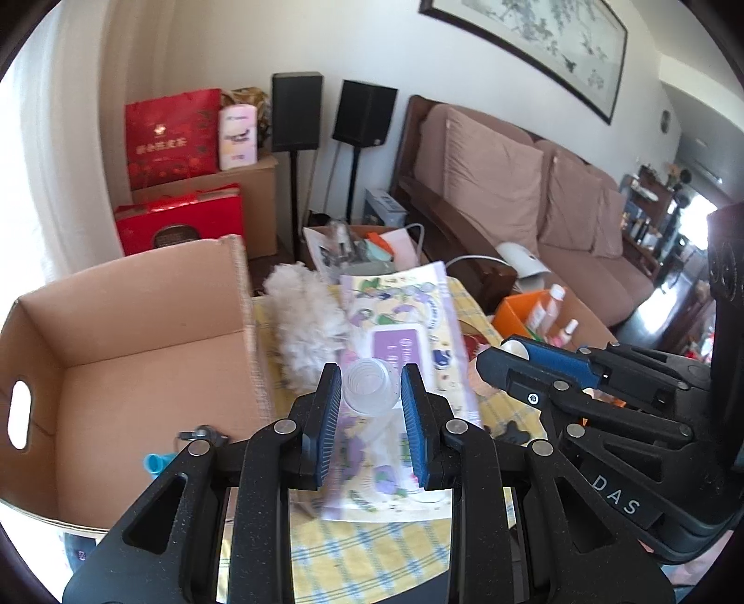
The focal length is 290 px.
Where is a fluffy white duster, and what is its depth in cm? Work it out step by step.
Position in the image: (308, 317)
Endpoints: (275, 332), (344, 317)
Size in the image = sqrt((344 - 275)^2 + (332 - 317)^2) = 71 px
Actual size: about 8.0 cm
Depth = focal length * actual size / size in the image = 290 * 8.0 / 71 = 32.7 cm
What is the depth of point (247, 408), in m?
0.27
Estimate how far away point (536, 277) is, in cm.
85.4
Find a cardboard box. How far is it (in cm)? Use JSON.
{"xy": [133, 351], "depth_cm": 27.8}
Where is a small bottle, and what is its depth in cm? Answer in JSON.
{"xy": [546, 309], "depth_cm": 47.2}
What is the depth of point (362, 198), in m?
1.17
